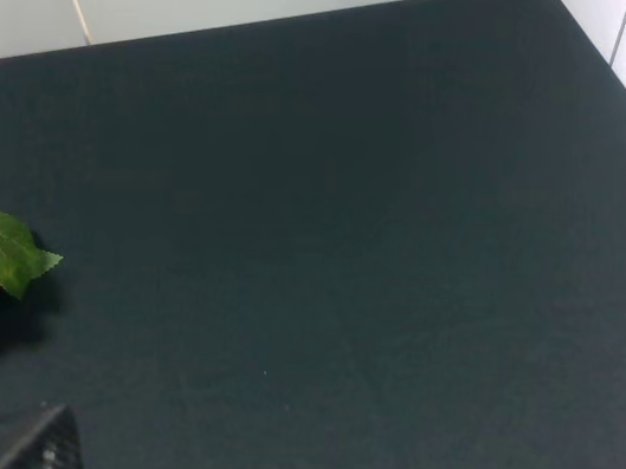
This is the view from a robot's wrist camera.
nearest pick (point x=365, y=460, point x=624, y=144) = point x=365, y=460
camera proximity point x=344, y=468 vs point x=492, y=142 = point x=344, y=468
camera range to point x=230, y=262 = 46.4cm
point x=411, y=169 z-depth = 51.7cm
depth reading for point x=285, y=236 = 47.7cm
